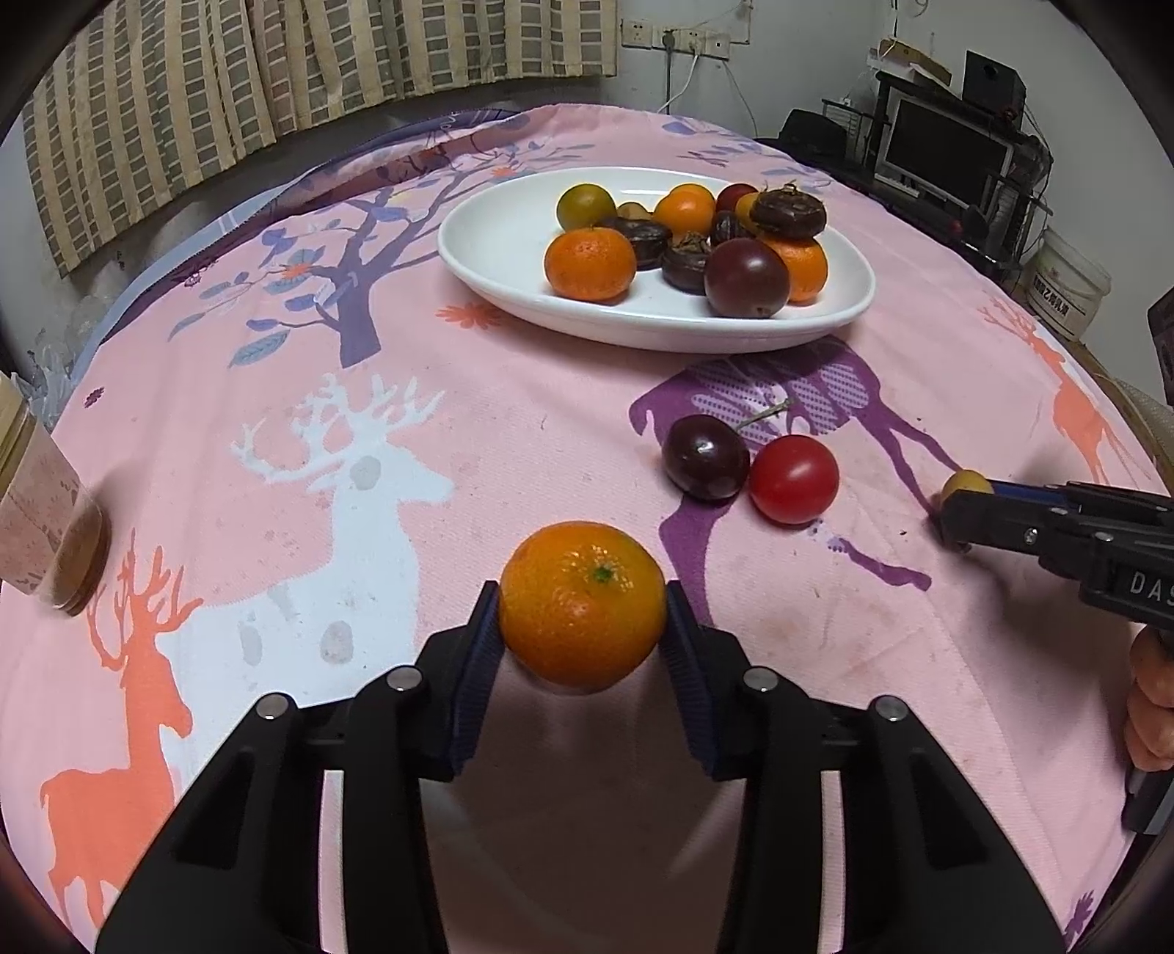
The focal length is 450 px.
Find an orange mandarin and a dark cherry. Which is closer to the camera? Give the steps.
Orange mandarin: at (584, 588), depth: about 9.7 cm
Dark cherry: at (705, 457), depth: about 13.2 cm
Depths: 9.7 < 13.2
Answer: orange mandarin
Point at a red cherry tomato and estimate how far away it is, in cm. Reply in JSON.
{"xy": [795, 479], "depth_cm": 12.6}
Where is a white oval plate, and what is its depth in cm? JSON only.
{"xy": [500, 243], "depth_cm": 24.5}
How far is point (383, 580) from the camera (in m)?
0.130
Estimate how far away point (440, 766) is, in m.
0.062
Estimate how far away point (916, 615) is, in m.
0.116
